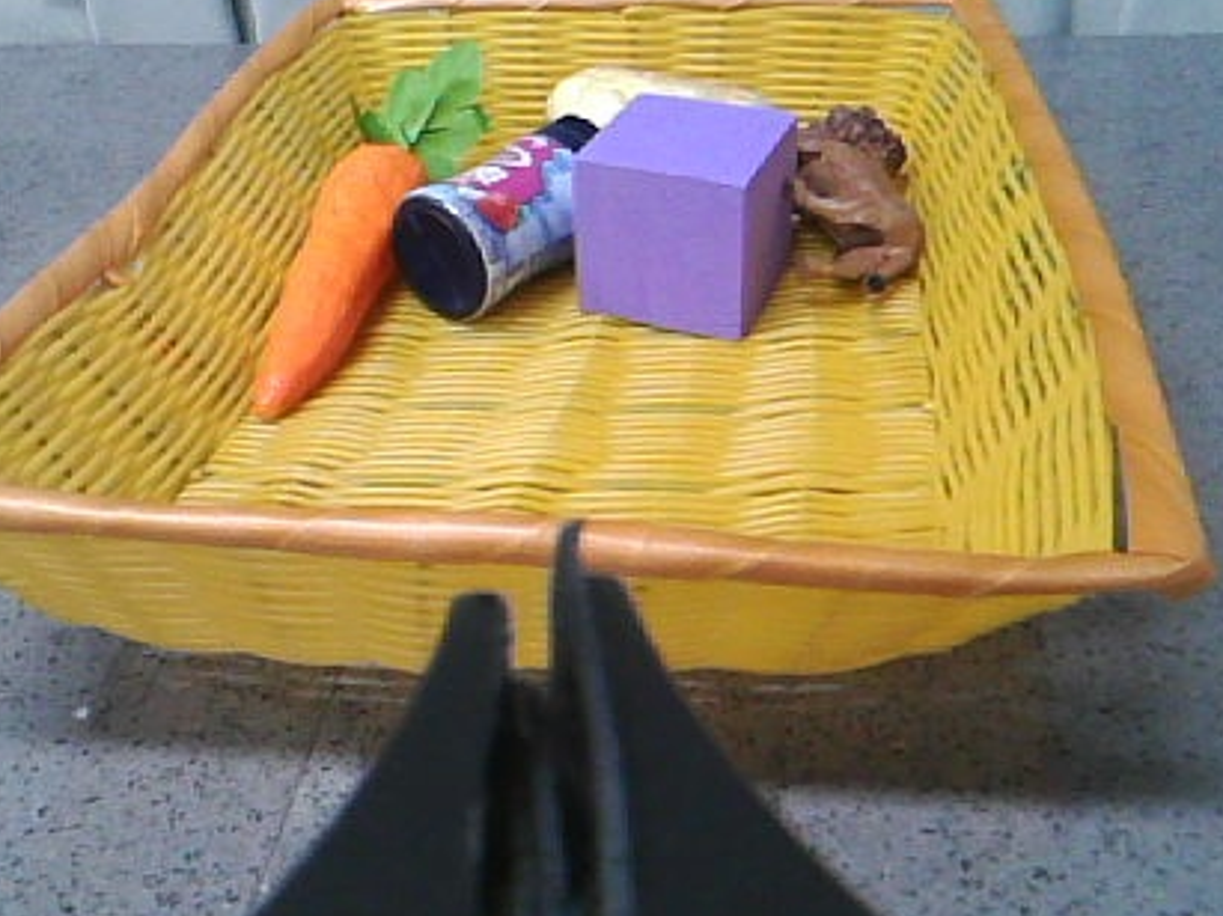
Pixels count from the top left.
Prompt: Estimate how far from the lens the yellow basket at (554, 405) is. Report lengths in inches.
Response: The yellow basket at (554, 405) sits about 18 inches away.

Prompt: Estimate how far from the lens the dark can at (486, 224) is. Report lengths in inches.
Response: The dark can at (486, 224) sits about 19 inches away.

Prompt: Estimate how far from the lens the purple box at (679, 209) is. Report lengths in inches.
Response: The purple box at (679, 209) sits about 19 inches away.

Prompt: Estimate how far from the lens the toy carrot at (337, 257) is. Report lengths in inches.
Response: The toy carrot at (337, 257) sits about 20 inches away.

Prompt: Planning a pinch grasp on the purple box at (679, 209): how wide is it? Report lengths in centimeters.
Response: 8 centimeters wide.

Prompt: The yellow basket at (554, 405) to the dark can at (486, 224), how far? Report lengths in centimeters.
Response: Roughly 7 centimeters in a straight line.

